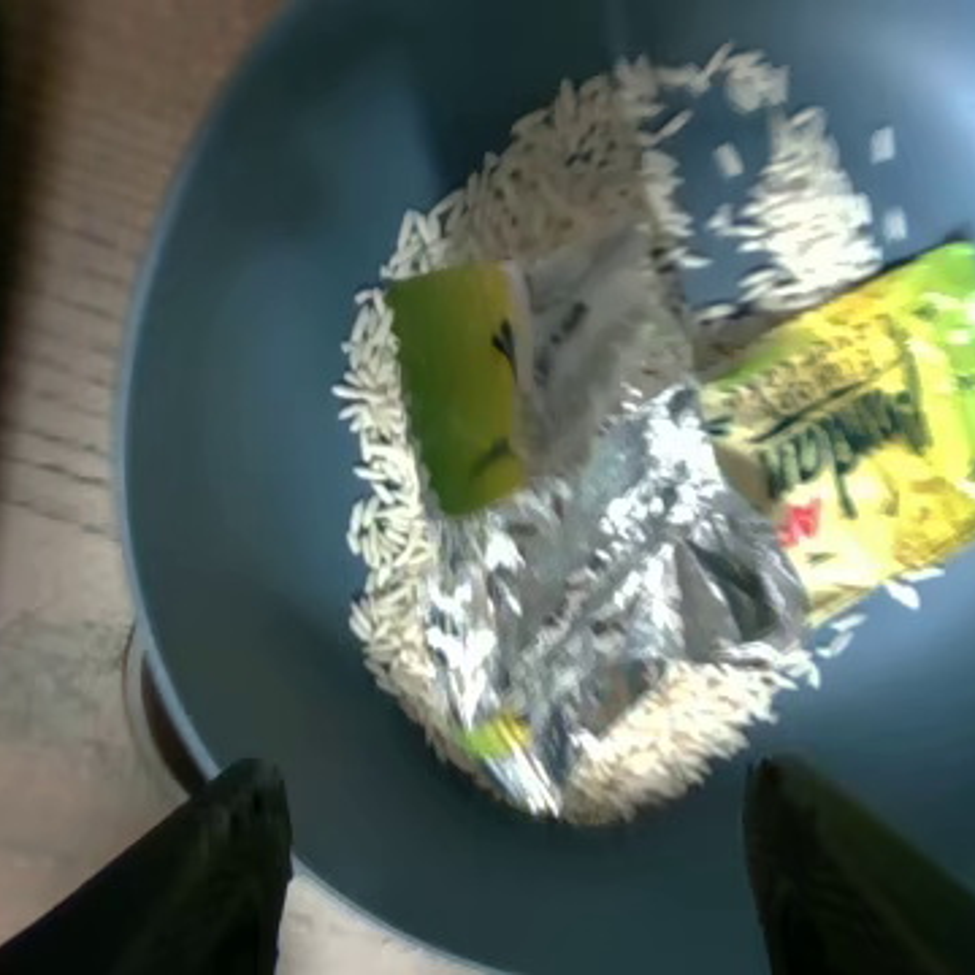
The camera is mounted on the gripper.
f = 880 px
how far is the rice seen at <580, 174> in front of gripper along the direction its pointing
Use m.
I'd say 0.092 m.
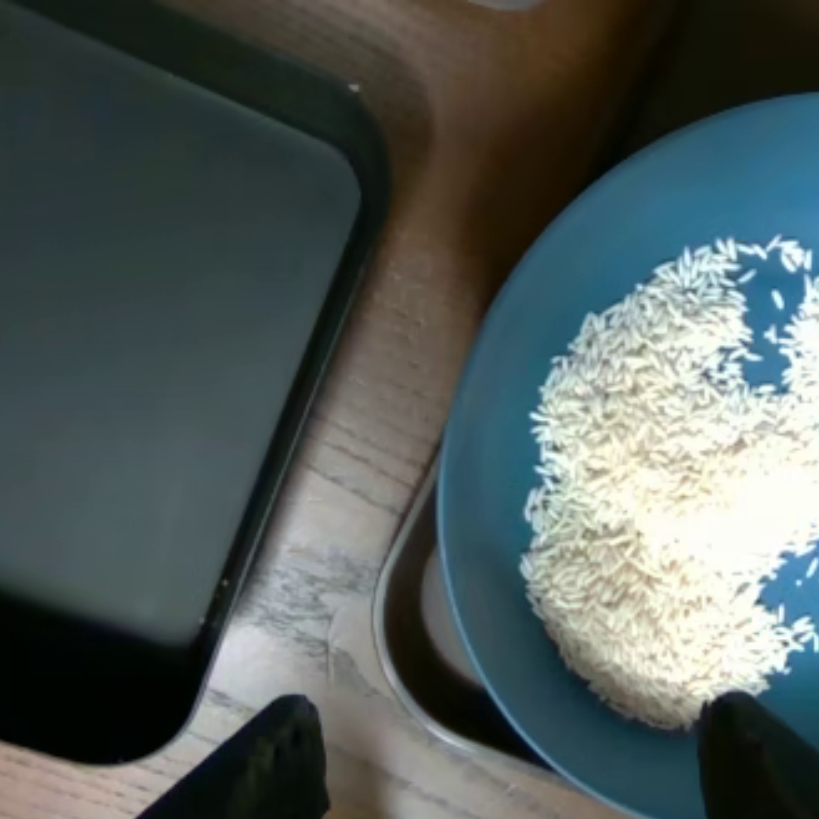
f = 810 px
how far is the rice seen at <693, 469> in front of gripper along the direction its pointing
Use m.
I'd say 0.148 m.
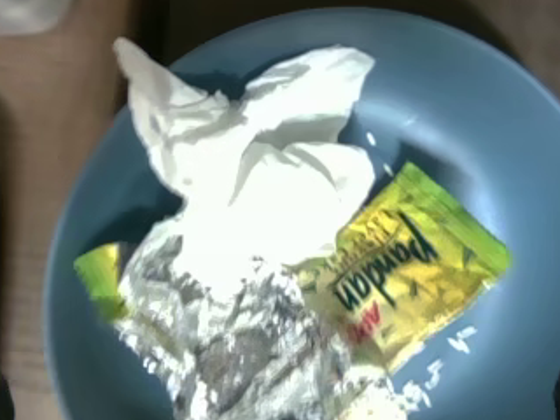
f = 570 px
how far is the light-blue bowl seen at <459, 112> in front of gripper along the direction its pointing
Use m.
I'd say 0.136 m.
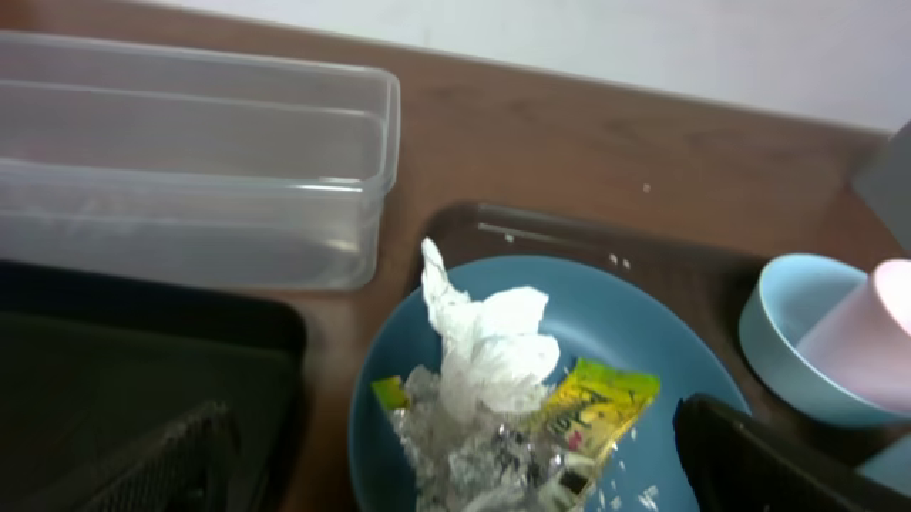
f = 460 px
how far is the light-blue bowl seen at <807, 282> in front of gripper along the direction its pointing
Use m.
I'd say 0.218 m.
